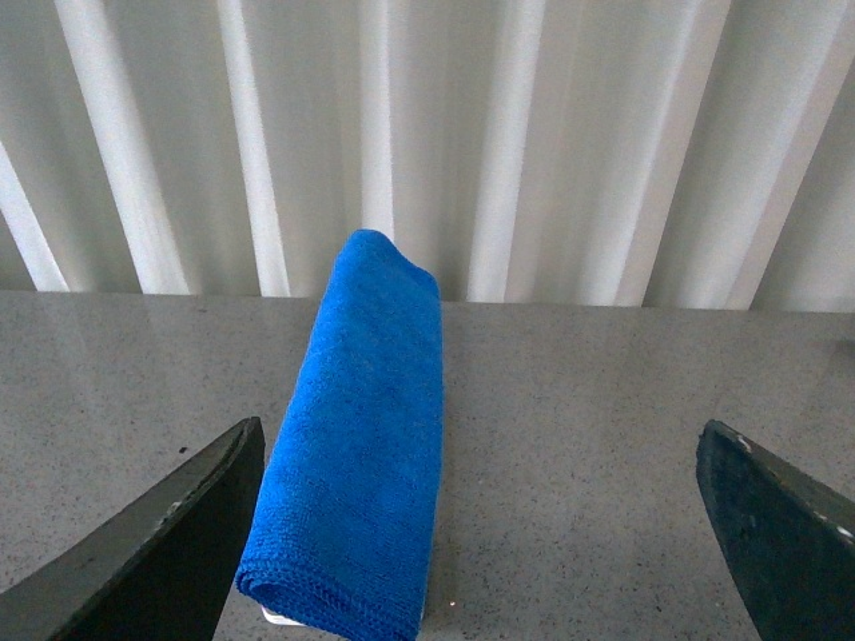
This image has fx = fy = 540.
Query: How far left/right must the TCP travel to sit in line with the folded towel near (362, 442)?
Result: Best guess: 0.047 meters to the left.
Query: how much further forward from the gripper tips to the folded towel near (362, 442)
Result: Around 0.165 meters forward.
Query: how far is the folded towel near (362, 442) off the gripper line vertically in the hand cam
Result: 0.150 meters down.
